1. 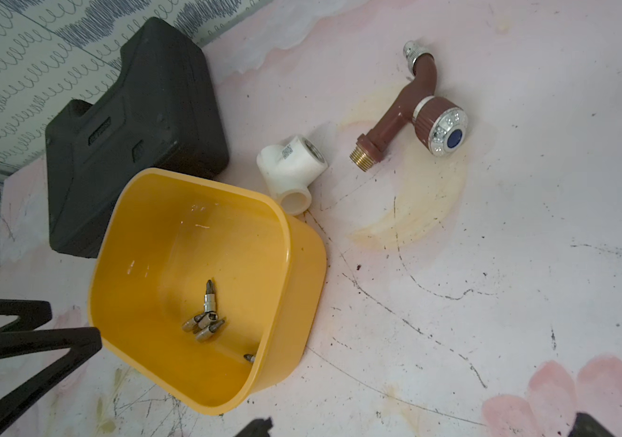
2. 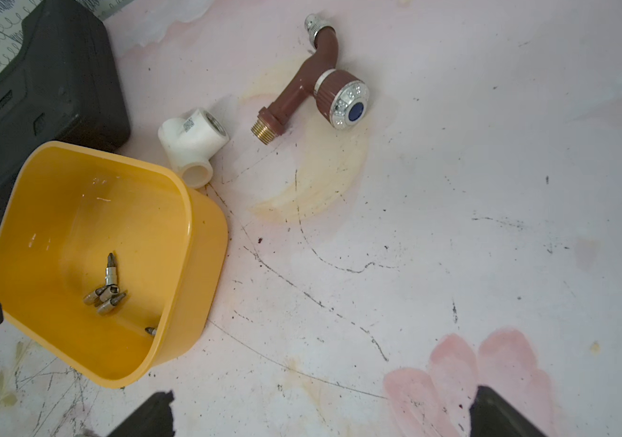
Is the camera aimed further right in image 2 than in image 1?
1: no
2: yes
2
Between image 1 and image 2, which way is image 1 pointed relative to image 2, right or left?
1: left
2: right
1
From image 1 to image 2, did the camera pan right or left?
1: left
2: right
2
